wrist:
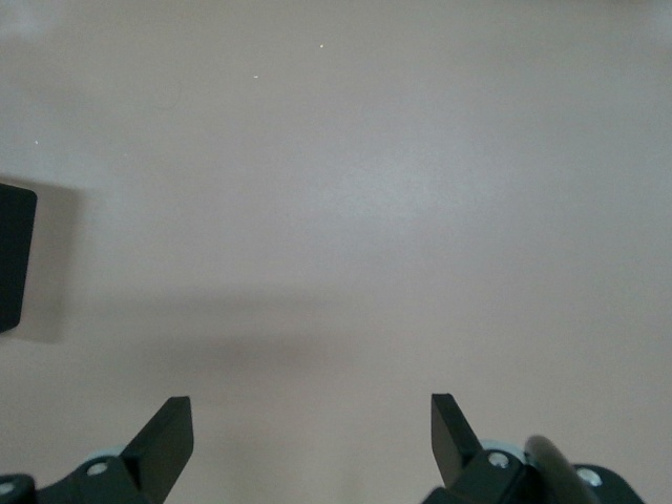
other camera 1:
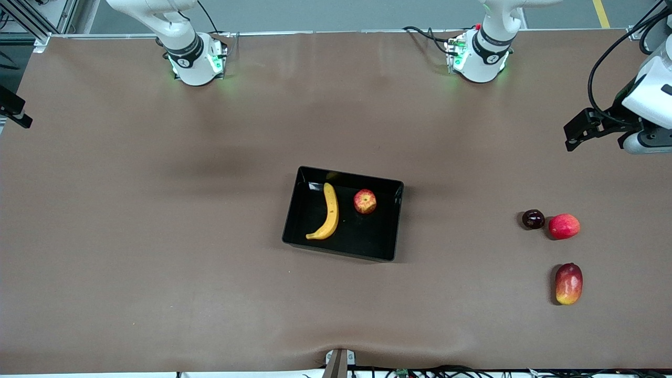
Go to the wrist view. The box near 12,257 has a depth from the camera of sixty centimetres.
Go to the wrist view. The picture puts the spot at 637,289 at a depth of sixty-six centimetres.
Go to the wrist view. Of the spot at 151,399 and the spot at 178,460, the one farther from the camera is the spot at 151,399.
